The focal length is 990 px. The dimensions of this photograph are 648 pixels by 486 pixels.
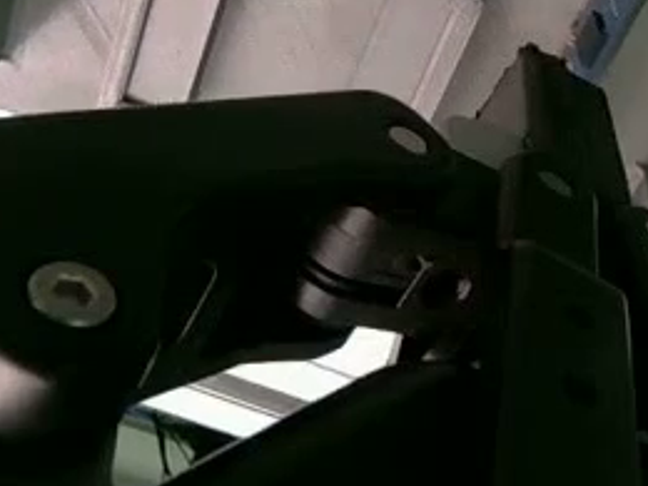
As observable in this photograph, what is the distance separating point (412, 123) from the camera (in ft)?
0.38

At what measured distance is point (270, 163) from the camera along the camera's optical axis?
0.10m

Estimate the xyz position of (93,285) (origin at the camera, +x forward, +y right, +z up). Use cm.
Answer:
(8.0, -1.7, -0.3)

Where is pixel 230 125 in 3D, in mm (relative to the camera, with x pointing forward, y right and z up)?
(104, -9, 12)

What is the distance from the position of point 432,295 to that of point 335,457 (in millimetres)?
35

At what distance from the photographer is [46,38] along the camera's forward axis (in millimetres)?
218

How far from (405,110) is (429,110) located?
0.08 m

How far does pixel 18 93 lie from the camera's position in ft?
0.75

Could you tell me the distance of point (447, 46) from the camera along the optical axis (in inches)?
7.48

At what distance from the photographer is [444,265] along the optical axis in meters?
0.11

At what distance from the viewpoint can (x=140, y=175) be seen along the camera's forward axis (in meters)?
0.09

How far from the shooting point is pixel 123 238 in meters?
0.09

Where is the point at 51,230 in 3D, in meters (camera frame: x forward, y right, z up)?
(0.083, -0.022, 0.001)

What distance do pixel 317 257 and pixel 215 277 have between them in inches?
0.50

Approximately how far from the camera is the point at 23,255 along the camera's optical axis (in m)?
0.08

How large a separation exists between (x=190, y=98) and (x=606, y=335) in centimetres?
14.1

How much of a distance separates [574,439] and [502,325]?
0.048ft
